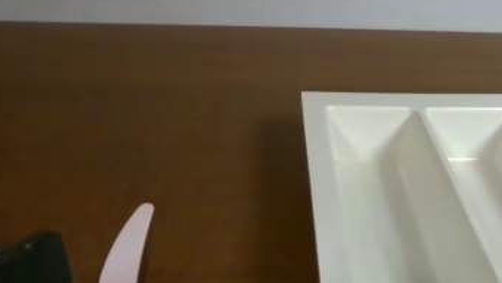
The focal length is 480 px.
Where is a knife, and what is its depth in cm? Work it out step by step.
Position in the image: (122, 267)
Edges: (102, 271), (137, 277)
Apparent size = sqrt((137 - 102)**2 + (277 - 271)**2) = 36 px
Physical size ~ 2.2 cm
Depth = focal length * physical size / apparent size = 480 * 2.2 / 36 = 29.3 cm
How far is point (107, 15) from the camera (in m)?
0.60
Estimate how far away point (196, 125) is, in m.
0.42
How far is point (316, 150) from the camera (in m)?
0.33
